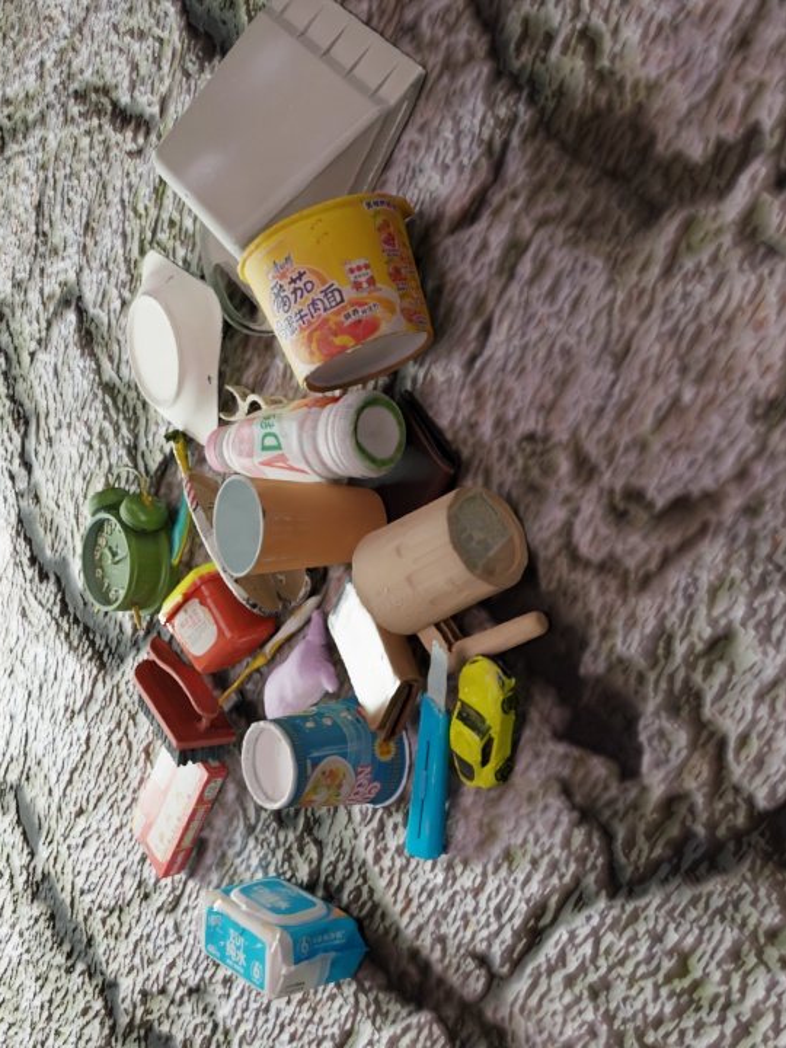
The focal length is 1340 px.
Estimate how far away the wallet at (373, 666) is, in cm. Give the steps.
Edge pixels: (347, 579), (404, 723)
Physical size parallel to the image plane: about 12.3 cm
Apparent size = sqrt((404 - 347)^2 + (723 - 579)^2) = 155 px
Distance = focal length * physical size / apparent size = 1340 * 12.3 / 155 = 106.3 cm
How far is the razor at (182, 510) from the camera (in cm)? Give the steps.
Edge pixels: (176, 430), (183, 563)
Physical size parallel to the image plane: about 13.1 cm
Apparent size = sqrt((183 - 176)^2 + (563 - 430)^2) = 133 px
Distance = focal length * physical size / apparent size = 1340 * 13.1 / 133 = 132.0 cm
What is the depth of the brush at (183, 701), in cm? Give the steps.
Edge pixels: (150, 640), (225, 760)
Physical size parallel to the image plane: about 13.6 cm
Apparent size = sqrt((225 - 150)^2 + (760 - 640)^2) = 142 px
Distance = focal length * physical size / apparent size = 1340 * 13.6 / 142 = 128.3 cm
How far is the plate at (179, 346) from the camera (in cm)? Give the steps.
Edge pixels: (151, 251), (204, 440)
Physical size parallel to the image plane: about 18.9 cm
Apparent size = sqrt((204 - 151)^2 + (440 - 251)^2) = 196 px
Distance = focal length * physical size / apparent size = 1340 * 18.9 / 196 = 129.2 cm
